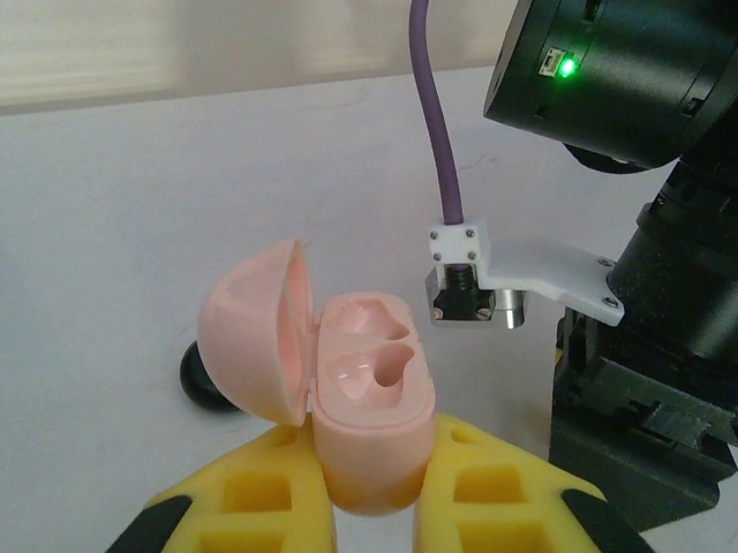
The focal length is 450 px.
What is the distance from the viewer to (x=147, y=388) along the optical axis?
242mm

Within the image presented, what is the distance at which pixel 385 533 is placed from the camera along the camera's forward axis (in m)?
0.203

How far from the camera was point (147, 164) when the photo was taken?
1.298ft

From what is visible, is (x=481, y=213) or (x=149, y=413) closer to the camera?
(x=149, y=413)

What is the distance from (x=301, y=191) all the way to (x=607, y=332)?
0.936 feet

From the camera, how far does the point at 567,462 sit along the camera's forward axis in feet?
0.566

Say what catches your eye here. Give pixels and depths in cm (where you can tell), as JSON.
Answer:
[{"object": "round black case", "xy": [203, 380]}, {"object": "pale pink charging case", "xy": [373, 385], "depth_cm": 8.1}]

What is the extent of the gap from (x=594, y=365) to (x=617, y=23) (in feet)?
0.332

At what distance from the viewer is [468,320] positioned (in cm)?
19.0

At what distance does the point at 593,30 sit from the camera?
11.9cm

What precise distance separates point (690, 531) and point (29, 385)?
1.118 feet

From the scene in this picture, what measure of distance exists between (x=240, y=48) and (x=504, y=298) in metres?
0.479

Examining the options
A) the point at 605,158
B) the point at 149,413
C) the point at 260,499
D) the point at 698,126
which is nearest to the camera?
the point at 260,499

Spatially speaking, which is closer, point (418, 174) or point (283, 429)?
point (283, 429)

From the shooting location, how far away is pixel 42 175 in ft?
1.211

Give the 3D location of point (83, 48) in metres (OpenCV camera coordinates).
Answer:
(-0.286, -0.225, 0.448)

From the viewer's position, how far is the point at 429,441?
0.230 feet

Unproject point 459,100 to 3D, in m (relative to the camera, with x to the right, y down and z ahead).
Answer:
(0.112, -0.218, 0.568)
